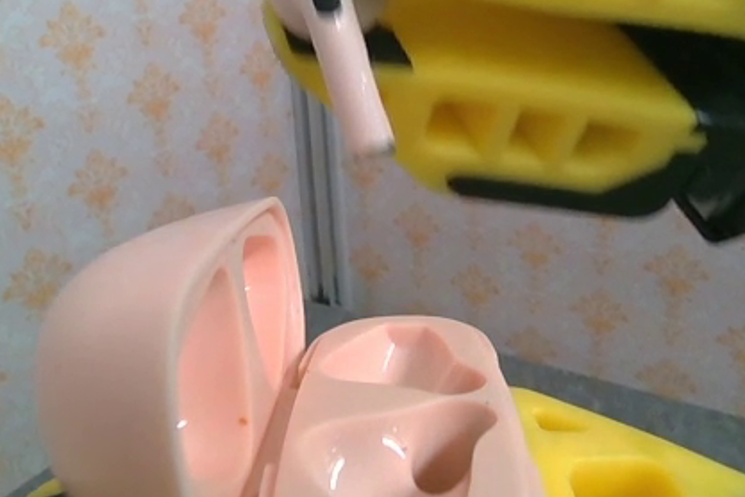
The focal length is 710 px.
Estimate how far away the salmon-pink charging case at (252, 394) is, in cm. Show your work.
Actual span ≈ 4.1 cm
Opposite edges: (38, 394), (508, 394)
Span in pixels = 508 - 38 = 470 px
Distance from the camera = focal length × actual span / span in pixels = 710 × 4.1 / 470 = 6.2 cm
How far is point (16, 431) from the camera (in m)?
0.561
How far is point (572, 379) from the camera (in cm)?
67.1
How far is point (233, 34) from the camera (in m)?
0.717
